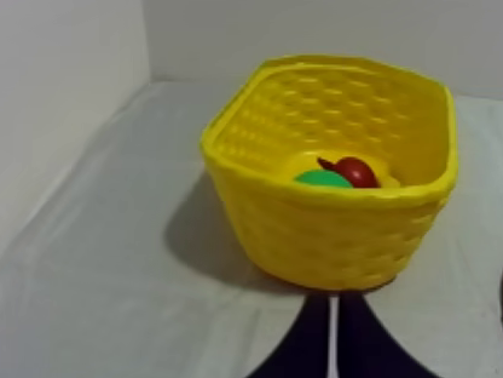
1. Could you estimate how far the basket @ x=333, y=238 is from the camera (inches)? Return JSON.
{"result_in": 12.5}
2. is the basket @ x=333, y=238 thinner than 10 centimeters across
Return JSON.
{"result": false}
